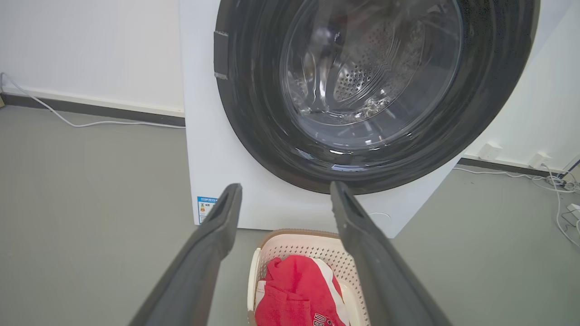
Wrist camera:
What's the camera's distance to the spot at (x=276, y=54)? 34.0cm from the camera.
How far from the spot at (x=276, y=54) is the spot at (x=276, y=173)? About 21.7cm, straight-line.
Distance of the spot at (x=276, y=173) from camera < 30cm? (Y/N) N
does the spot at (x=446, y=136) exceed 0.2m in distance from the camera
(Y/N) Y
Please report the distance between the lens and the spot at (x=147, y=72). Roughly 88.0cm from the viewpoint.
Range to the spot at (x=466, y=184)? I'd estimate 97.8cm.
